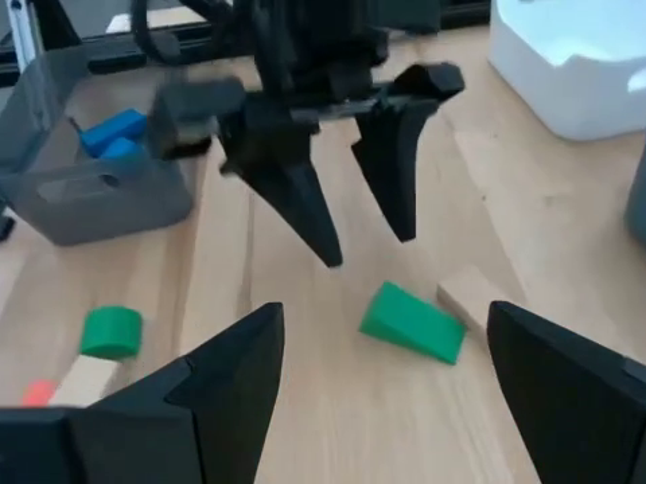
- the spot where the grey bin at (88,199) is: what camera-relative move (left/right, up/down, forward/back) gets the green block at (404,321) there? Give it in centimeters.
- Left by 22.6 centimeters, then up by 8.1 centimeters, then forward by 5.3 centimeters.
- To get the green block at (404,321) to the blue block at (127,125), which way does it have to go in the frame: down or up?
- Up.
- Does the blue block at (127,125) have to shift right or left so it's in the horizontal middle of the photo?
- Right.
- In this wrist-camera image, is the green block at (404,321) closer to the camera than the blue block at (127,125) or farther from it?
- Closer.
